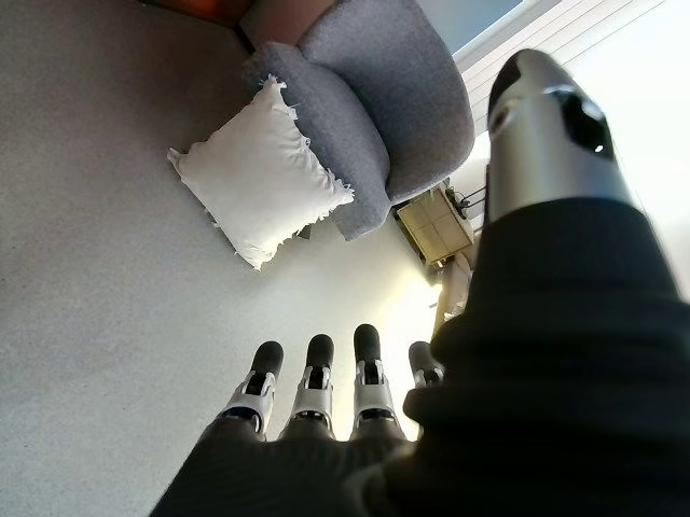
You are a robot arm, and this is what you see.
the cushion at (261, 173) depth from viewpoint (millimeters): 845
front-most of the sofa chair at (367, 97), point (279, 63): point (279, 63)
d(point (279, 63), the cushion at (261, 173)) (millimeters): 304
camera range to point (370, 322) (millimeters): 1428
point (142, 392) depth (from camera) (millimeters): 640
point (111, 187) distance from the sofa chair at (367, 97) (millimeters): 993
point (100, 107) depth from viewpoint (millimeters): 800
